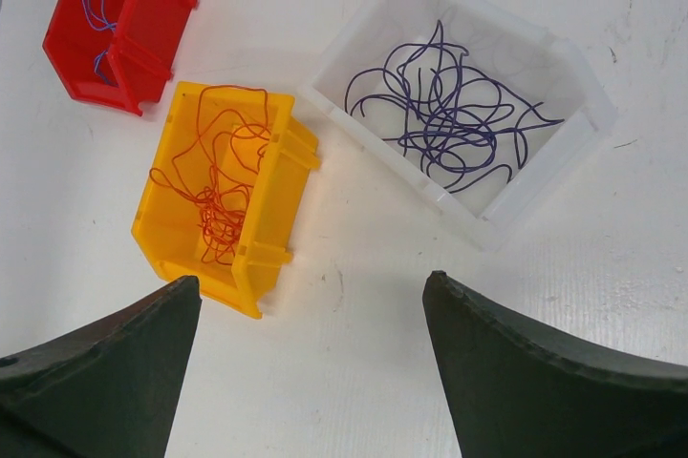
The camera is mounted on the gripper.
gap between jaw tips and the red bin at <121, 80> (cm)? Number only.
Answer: 37.1
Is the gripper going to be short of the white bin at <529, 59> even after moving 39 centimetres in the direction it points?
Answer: no
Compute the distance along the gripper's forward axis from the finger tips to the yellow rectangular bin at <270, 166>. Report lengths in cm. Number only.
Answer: 15.2
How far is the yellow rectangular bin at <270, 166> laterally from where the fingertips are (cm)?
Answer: left by 2.7
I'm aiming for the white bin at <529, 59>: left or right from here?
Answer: right
